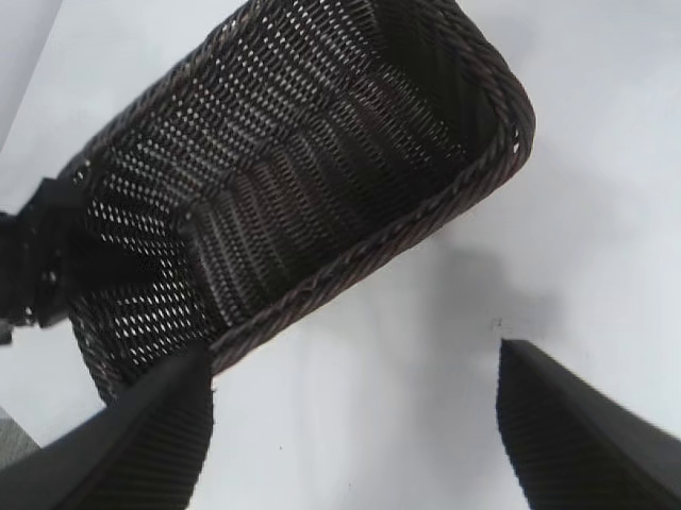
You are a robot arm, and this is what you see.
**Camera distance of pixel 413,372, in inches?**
13.4 in

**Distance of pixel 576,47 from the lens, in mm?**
352 mm

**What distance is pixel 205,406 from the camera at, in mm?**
117 mm

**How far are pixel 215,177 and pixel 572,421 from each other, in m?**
0.367 m

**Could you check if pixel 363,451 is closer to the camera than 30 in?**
yes

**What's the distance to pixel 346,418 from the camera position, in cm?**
35.3 cm

